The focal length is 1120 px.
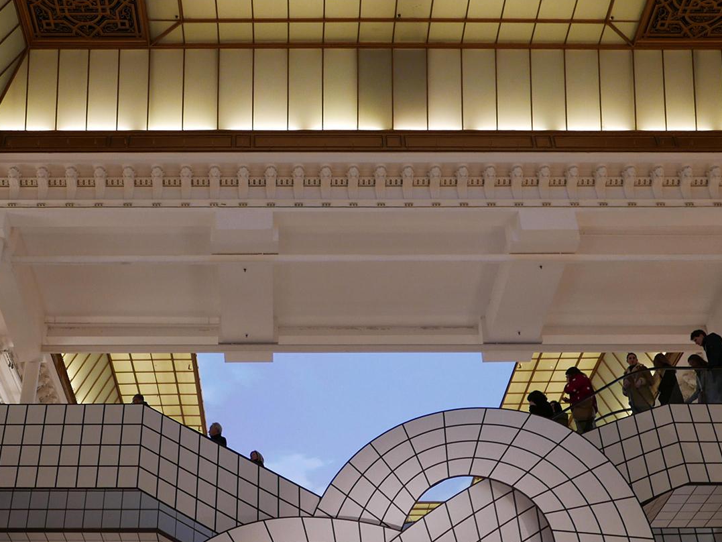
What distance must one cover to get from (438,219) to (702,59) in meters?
4.64

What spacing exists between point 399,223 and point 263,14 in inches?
139

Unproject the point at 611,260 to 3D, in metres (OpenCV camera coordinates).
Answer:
(3.44, -0.14, 15.69)

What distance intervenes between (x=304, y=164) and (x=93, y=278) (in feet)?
12.4

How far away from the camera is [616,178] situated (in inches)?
611

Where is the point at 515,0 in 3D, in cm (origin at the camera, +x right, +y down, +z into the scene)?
(215, -378, 1576)

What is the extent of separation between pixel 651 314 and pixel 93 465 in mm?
9107

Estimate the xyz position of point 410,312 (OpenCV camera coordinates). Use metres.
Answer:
(0.74, 0.62, 16.98)

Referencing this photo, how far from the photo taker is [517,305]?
637 inches

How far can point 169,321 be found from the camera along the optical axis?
17.1m

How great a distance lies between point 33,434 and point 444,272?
20.5 ft

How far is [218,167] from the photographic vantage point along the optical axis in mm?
15022

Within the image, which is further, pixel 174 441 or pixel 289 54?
pixel 289 54

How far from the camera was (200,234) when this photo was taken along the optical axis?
50.7ft

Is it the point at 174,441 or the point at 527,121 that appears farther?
the point at 527,121

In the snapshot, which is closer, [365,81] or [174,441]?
[174,441]

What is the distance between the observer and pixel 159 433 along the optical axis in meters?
13.2

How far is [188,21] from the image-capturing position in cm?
1565

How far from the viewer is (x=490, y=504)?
975cm

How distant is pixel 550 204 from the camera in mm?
15337

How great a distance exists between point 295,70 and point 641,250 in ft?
18.2
